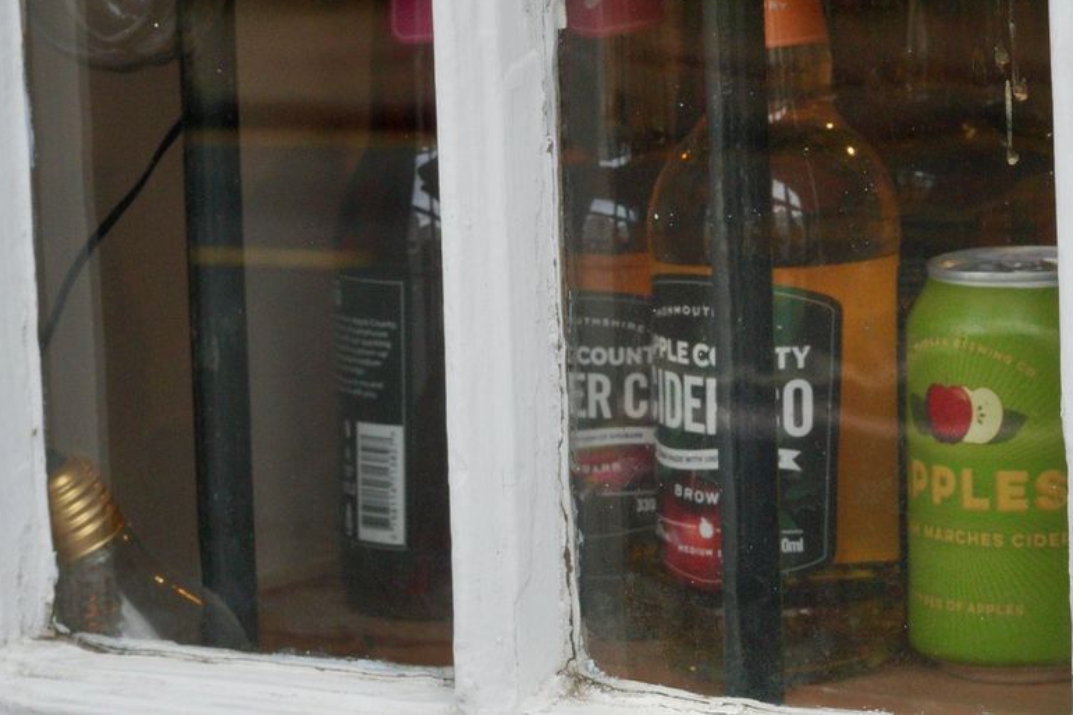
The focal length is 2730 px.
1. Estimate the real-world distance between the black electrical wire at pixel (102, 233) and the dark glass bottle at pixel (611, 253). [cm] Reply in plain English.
Straight-line distance, the black electrical wire at pixel (102, 233) to the dark glass bottle at pixel (611, 253): 22.7 cm.
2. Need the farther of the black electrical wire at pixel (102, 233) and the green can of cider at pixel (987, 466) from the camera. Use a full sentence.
Between the black electrical wire at pixel (102, 233) and the green can of cider at pixel (987, 466), the one lying at greater depth is the black electrical wire.
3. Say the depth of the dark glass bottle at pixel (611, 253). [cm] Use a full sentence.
From the viewpoint of this photo, the dark glass bottle at pixel (611, 253) is 92.3 cm away.
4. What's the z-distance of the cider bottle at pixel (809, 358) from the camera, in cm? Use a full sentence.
The range from the camera to the cider bottle at pixel (809, 358) is 90.2 cm.
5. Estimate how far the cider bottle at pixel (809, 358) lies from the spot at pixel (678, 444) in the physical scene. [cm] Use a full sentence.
From the spot at pixel (678, 444) to the cider bottle at pixel (809, 358) it is 5.9 cm.
